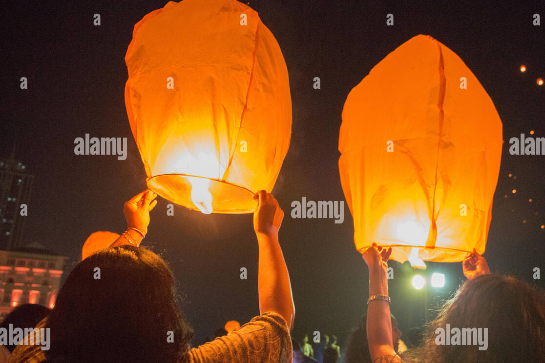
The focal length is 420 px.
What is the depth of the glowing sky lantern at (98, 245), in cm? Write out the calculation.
Edge pixels: (81, 254), (120, 235)
Actual size ≈ 30.6 cm
Size in pixels = √((120 − 81)² + (254 − 235)²) = 43 px
Distance = focal length × actual size / size in pixels = 420 × 30.6 / 43 = 298.9 cm
